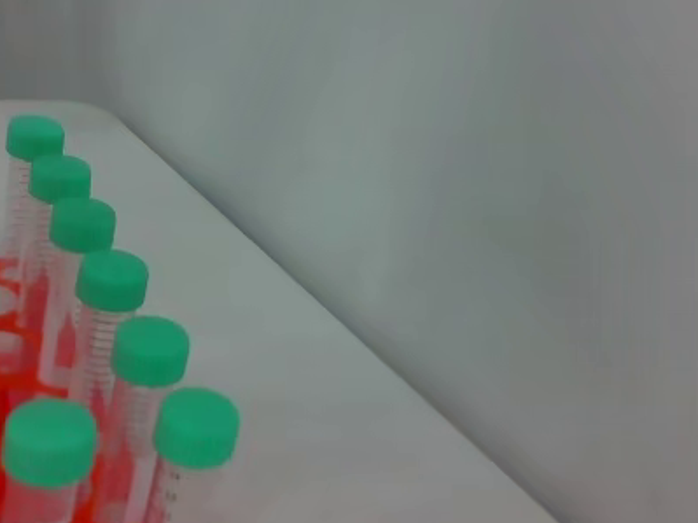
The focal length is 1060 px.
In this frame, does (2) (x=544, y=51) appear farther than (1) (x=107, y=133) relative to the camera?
No

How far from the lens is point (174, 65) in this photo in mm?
677

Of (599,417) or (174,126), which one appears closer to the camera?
(599,417)

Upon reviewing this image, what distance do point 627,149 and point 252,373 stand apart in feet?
0.648

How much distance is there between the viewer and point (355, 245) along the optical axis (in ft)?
1.820

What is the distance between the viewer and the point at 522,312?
46.8 cm

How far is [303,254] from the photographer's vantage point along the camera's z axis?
23.27 inches

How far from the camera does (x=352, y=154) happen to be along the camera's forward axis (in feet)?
1.802

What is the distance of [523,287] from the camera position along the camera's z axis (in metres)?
0.465

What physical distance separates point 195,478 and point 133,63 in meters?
0.500

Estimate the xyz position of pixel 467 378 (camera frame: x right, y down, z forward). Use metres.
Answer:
(0.056, 0.055, 0.498)

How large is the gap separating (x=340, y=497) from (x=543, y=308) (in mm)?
118

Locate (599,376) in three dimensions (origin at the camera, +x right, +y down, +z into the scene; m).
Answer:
(0.103, 0.047, 0.438)

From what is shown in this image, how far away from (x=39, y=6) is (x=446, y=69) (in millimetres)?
457

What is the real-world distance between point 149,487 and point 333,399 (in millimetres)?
193

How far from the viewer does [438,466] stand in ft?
1.521

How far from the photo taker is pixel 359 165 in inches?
21.46

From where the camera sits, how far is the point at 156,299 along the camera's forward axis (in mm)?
528

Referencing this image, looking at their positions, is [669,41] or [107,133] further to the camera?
[107,133]

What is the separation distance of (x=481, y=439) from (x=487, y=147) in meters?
0.136

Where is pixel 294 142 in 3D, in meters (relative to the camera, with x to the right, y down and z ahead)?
(-0.030, -0.066, 0.586)
